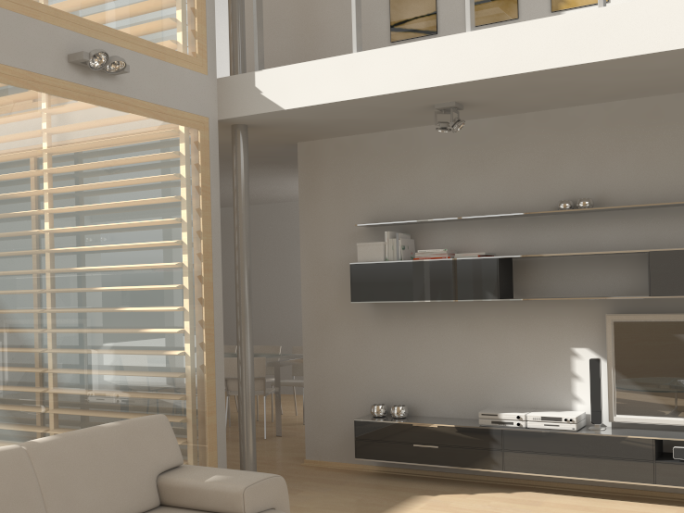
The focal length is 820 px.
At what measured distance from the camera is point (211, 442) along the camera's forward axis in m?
5.75

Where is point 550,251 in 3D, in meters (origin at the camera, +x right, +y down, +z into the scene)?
(1.49, -0.04, 5.82)

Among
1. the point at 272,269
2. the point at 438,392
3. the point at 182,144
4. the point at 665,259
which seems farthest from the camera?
the point at 272,269

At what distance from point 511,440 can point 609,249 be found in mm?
1484

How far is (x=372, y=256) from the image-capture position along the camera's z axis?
624 cm

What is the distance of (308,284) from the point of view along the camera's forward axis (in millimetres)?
6861

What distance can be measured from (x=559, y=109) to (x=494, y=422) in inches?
89.1

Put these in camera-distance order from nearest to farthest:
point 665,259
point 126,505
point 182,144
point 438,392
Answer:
point 126,505, point 665,259, point 182,144, point 438,392

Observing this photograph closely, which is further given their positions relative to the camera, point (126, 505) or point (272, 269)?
point (272, 269)

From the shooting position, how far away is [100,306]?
16.2 feet

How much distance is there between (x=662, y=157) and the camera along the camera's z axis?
5.45 m

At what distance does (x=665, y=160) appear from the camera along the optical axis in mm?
5438

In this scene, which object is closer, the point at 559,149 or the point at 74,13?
the point at 74,13

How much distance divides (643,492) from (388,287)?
2.28 metres

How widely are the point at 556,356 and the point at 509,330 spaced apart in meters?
0.40

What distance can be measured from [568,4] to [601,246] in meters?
1.73

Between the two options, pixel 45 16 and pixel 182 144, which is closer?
pixel 45 16

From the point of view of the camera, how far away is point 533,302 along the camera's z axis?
588cm

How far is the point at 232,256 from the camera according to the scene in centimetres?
1206

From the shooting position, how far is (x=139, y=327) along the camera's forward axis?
5.21 m

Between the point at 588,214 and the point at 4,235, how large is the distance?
3732 mm

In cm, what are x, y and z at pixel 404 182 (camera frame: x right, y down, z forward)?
(49, -57, 642)

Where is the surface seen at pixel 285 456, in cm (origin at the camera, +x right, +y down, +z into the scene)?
(-49, 176, 718)
